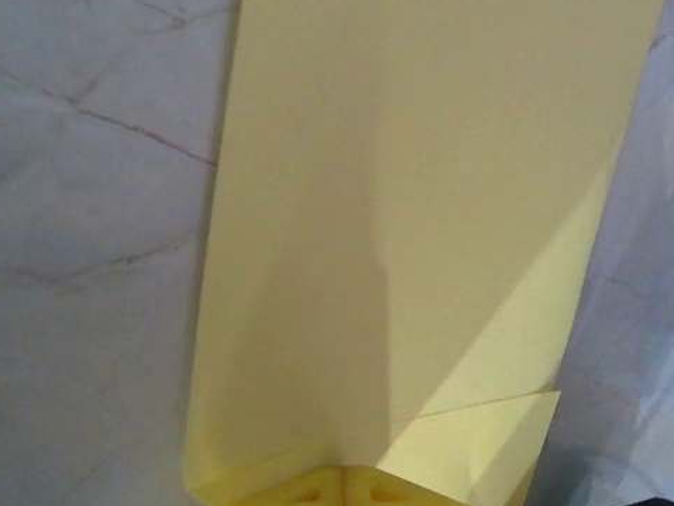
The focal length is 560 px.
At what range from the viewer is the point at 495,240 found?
107 millimetres

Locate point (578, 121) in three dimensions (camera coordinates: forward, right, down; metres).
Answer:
(0.120, 0.052, -0.028)

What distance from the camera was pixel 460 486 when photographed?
11.9 cm

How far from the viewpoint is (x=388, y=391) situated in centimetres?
9.5

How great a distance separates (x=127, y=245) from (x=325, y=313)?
31 mm

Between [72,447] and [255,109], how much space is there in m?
0.04

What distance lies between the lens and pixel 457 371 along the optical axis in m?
0.11

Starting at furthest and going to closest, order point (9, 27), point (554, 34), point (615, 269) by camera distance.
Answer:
point (615, 269)
point (554, 34)
point (9, 27)

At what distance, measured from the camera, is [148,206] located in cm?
6.2

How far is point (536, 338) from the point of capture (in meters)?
0.13

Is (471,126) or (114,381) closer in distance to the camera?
(114,381)

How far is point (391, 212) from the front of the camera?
87mm

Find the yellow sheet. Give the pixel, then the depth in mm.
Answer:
(433, 202), 93 mm

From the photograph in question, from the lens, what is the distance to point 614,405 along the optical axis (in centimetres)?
17.5

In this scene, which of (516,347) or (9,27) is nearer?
(9,27)

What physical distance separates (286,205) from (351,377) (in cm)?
3.1

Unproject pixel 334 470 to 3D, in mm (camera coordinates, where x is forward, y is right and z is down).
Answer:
(85, 0, 34)

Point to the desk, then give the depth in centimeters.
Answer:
(37, 300), 5.6 centimeters
